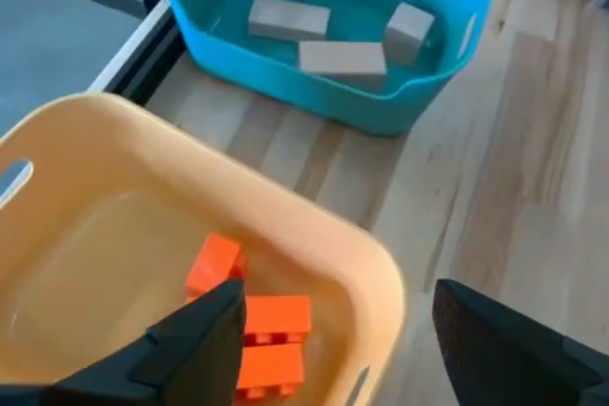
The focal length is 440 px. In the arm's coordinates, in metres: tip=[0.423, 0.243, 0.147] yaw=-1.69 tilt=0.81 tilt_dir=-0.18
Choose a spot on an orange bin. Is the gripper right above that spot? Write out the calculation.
Orange bin: pixel (74, 235)
Spot straight below the gripper: (310, 381)
Offset right in the picture ≈ -0.144 m
Offset up in the picture ≈ 0.081 m
Picture right, in the arm's axes = (cos(yaw), sin(yaw)) = (cos(-1.69), sin(-1.69)) = (-0.119, -0.993)
Picture up, in the arm's axes = (-sin(yaw), cos(yaw)) = (0.993, -0.119)
Move = offset right * picture right + offset up * picture up = -0.144 * (-0.119, -0.993) + 0.081 * (0.993, -0.119) = (0.098, 0.133) m
New position = tip + move = (0.423, 0.243) + (0.098, 0.133) = (0.521, 0.376) m
Length of the move = sqrt(0.098^2 + 0.133^2) = 0.165 m
Lined up (within 0.02 m)? 0.165 >= 0.02, so no
